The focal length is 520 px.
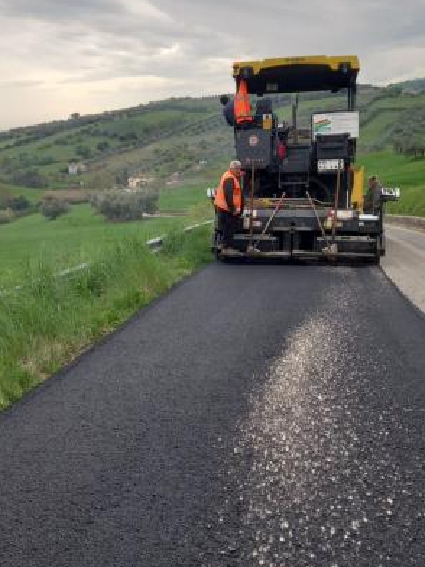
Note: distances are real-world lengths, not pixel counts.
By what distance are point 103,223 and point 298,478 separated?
125 feet

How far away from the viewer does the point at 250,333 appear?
5455 millimetres

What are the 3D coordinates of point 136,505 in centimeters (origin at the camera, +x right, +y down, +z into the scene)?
(-37, 107, 242)

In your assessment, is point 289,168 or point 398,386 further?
point 289,168

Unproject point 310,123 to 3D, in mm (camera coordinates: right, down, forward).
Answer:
(1944, -3161, 10688)

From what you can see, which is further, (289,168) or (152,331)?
(289,168)

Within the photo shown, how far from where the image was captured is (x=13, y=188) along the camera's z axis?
7541 centimetres

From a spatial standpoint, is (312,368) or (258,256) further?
(258,256)

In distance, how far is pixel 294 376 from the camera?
4125 mm

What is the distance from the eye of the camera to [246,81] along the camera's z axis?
1069 cm

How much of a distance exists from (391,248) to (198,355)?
971cm

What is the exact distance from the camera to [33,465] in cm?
284

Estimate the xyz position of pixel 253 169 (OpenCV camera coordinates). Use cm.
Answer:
(80, -219, 1035)

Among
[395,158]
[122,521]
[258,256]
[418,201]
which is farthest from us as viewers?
[395,158]

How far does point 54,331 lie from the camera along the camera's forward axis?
5109 mm

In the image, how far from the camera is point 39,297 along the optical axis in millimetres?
5882

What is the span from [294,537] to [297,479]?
47 centimetres

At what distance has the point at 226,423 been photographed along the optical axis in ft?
10.9

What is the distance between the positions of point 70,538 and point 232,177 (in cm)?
840

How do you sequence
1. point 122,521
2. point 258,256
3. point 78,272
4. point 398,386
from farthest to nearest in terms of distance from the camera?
point 258,256
point 78,272
point 398,386
point 122,521

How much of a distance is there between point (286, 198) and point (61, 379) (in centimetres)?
749

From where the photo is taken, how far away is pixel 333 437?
10.1 ft

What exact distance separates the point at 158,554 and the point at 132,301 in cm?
507
